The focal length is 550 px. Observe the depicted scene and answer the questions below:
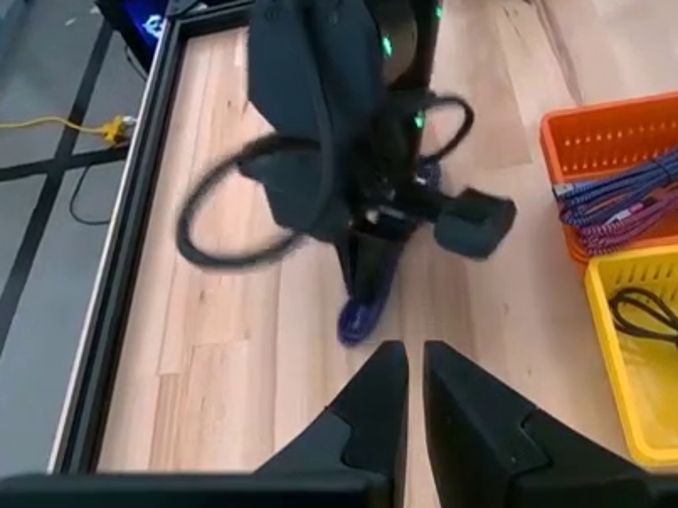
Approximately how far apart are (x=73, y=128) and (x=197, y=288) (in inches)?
74.48

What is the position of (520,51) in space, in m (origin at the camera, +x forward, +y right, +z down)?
(0.506, 0.170, -0.189)

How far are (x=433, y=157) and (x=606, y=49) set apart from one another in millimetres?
209

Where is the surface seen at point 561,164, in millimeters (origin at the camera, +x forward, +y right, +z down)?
(392, 162, -66)

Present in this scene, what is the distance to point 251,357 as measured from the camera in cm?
40.4

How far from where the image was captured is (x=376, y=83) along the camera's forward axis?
229 millimetres

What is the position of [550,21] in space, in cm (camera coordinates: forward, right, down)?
(51.8, 20.4, -22.4)

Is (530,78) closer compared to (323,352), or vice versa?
(323,352)

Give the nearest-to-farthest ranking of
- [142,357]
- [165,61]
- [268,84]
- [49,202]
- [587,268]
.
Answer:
[268,84] < [587,268] < [142,357] < [165,61] < [49,202]

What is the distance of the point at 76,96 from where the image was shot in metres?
2.181

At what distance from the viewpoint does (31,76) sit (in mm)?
2342

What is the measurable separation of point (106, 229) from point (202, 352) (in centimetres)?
146.2

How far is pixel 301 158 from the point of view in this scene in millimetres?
268

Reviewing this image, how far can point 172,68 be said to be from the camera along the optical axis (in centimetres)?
61.2

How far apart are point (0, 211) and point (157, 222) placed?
1.720 m

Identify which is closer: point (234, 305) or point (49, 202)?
point (234, 305)

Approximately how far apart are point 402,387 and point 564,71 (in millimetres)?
477

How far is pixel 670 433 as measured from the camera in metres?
0.293

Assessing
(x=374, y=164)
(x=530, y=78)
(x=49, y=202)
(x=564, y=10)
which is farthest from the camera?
(x=49, y=202)

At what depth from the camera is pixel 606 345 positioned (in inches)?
11.10

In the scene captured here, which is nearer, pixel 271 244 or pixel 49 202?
pixel 271 244

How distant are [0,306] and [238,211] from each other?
59.24 inches

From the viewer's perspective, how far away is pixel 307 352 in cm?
39.5
